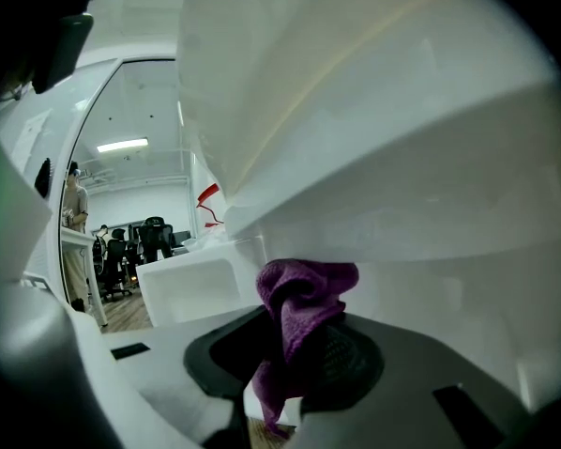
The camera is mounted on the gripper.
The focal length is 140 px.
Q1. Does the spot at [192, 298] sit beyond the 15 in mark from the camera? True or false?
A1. False.

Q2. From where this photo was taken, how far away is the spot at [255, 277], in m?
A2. 0.131 m.

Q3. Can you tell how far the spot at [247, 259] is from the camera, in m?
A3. Around 0.134 m.

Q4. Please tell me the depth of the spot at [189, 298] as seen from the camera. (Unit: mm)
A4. Close to 205 mm.

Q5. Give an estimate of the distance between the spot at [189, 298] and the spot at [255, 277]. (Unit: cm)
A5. ~17.1 cm

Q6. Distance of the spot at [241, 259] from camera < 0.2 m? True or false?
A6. True.

